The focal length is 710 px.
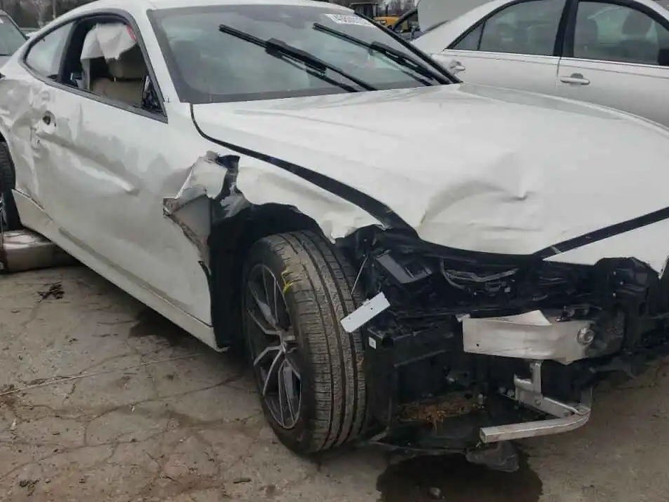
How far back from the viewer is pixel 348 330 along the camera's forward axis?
6.75 ft

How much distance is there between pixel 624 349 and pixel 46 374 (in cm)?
235

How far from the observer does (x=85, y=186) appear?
327cm

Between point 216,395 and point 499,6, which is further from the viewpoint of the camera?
point 499,6

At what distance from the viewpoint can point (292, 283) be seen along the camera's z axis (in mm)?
2189

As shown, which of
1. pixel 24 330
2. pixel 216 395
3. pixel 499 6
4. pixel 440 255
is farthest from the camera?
pixel 499 6

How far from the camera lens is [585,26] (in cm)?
501

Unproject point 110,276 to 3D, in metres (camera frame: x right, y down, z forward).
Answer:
(-1.04, 0.12, 3.35)

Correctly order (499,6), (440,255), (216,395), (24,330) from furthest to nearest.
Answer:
(499,6)
(24,330)
(216,395)
(440,255)

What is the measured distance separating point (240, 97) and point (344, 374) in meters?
1.25

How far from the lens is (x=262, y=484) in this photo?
2.37 meters

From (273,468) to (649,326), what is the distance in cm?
128

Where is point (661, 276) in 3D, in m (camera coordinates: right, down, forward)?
(0.93, 0.07, 2.02)

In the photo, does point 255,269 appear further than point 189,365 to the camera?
No

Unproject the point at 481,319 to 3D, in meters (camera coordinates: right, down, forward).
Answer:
(0.41, 0.19, 1.96)

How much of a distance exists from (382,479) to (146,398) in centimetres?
107

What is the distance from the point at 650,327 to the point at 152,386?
1.95 m

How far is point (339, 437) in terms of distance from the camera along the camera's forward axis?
2277 millimetres

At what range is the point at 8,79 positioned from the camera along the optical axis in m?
4.28

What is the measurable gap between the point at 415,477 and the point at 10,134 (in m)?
3.14

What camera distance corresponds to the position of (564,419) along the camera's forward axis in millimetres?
2057

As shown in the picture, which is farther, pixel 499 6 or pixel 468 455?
pixel 499 6

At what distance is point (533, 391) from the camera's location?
205 centimetres
